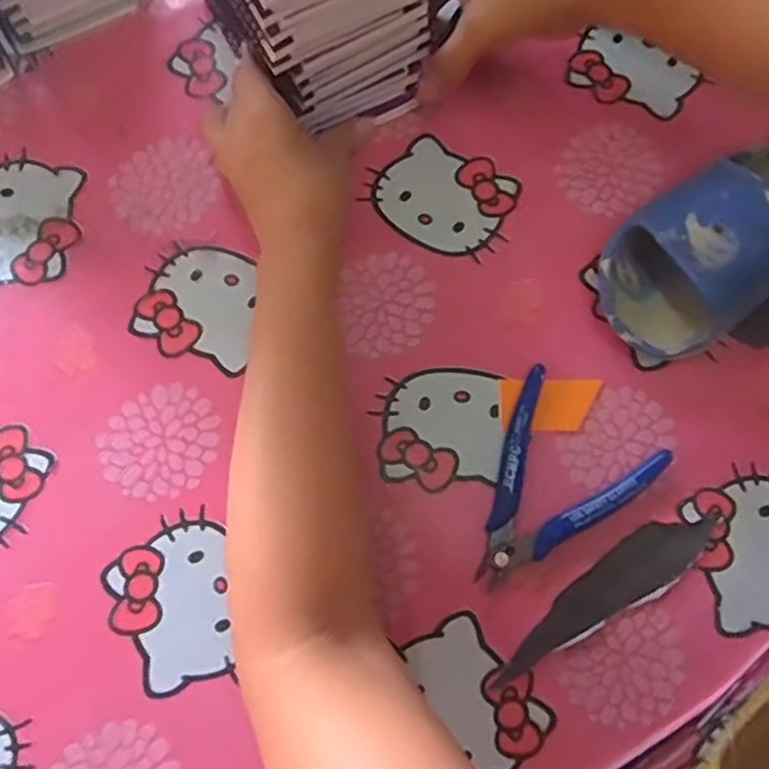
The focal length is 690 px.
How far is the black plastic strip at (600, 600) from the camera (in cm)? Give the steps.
Edge pixels: (499, 675), (713, 531)
True span across the line of sight ≈ 13.6 cm
Span in pixels = √((713 - 499)² + (675 - 531)²) = 258 px
Distance = focal length × true span / span in pixels = 690 × 13.6 / 258 = 36.4 cm
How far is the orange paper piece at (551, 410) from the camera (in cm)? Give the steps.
Edge pixels: (499, 391), (600, 392)
True span across the line of sight ≈ 5.7 cm
Span in pixels = √((600 - 499)² + (392 - 391)²) = 101 px
Distance = focal length × true span / span in pixels = 690 × 5.7 / 101 = 38.9 cm
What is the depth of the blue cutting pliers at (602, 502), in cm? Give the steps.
Edge pixels: (476, 579), (671, 452)
True span across the line of sight ≈ 12.7 cm
Span in pixels = √((671 - 476)² + (579 - 452)²) = 233 px
Distance = focal length × true span / span in pixels = 690 × 12.7 / 233 = 37.6 cm
